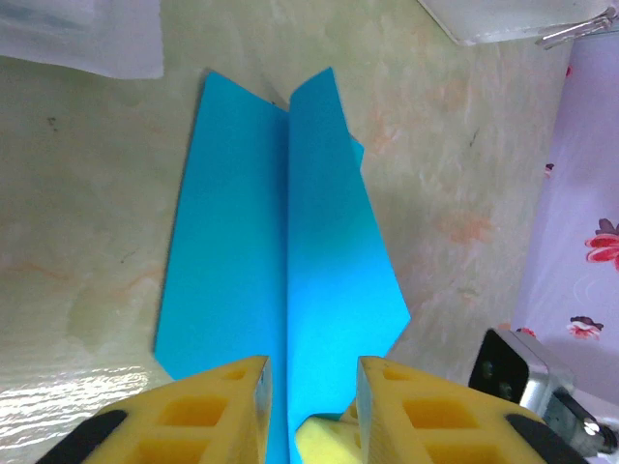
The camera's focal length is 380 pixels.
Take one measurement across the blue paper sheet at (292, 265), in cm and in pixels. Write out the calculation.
Real size ≈ 7.9 cm
Opposite edges: (171, 246), (396, 282)
Size in pixels = √((396 - 171)² + (282 - 246)²) = 228 px
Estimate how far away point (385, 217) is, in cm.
24.0
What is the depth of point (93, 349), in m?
0.115
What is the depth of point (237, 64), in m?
0.138
